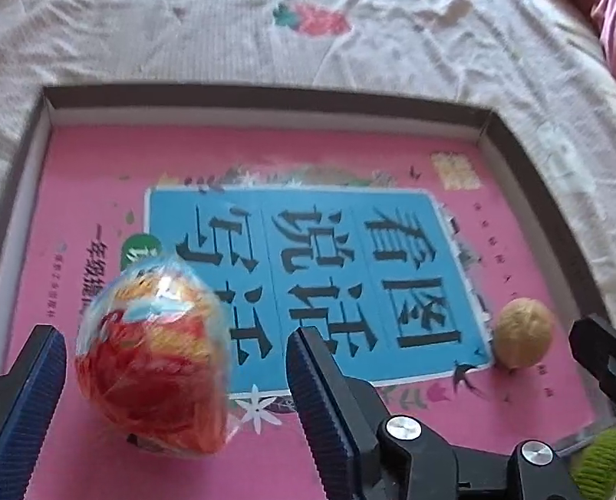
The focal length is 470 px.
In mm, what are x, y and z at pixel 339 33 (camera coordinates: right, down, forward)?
(35, -186, 384)

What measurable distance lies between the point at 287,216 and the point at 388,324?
77mm

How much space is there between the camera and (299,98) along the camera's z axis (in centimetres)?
27.9

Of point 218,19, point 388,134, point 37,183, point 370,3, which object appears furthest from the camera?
point 370,3

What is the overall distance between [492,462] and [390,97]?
0.254m

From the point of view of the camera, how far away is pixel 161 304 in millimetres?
138

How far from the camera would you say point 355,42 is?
15.05 inches

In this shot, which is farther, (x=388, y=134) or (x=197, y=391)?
(x=388, y=134)

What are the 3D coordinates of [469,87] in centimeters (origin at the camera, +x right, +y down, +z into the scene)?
(15.1, -13.8, 38.9)

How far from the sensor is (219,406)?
5.71 inches

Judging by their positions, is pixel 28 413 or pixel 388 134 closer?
pixel 28 413

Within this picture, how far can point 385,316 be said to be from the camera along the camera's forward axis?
0.749 feet

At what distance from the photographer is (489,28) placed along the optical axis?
1.559 ft

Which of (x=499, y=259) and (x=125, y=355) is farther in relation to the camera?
(x=499, y=259)

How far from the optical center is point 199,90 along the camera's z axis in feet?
0.848

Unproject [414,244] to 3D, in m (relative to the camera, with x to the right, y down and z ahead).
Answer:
(0.060, -0.002, 0.261)

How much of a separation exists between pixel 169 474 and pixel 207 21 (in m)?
0.329

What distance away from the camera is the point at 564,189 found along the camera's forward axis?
0.342m

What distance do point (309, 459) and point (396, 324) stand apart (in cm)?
7.9

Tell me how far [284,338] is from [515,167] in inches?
8.02

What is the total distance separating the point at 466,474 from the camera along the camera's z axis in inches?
3.08

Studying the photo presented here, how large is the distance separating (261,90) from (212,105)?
0.031 m

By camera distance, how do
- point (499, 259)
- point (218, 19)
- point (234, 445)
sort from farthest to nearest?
point (218, 19) → point (499, 259) → point (234, 445)
